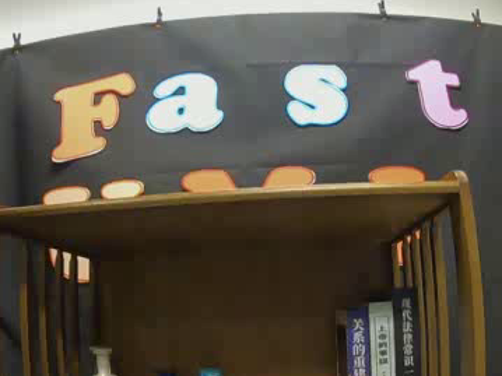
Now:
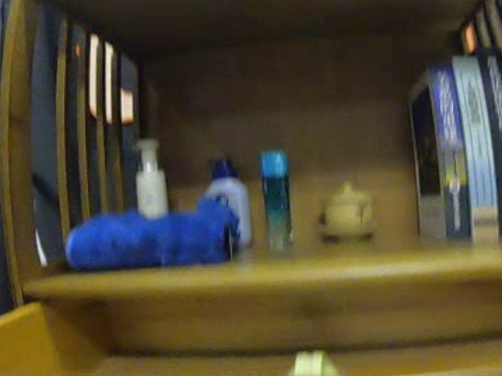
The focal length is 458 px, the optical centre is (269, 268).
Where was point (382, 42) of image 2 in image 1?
[316, 253]
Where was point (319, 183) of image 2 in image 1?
out of view
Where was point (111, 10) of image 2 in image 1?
[69, 235]
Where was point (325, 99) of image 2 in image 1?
[260, 309]
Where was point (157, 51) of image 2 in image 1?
[109, 253]
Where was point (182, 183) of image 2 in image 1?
out of view
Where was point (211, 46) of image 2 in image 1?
[161, 251]
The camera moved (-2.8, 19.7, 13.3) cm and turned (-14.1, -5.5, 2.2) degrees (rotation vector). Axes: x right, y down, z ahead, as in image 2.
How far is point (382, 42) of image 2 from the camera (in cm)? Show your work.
In image 1: (316, 253)
Lens distortion: too large to triangulate
Depth by eye ≈ 67.3 cm
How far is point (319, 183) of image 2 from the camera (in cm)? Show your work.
In image 1: out of view, so can't triangulate
Depth by eye ≈ 72.6 cm
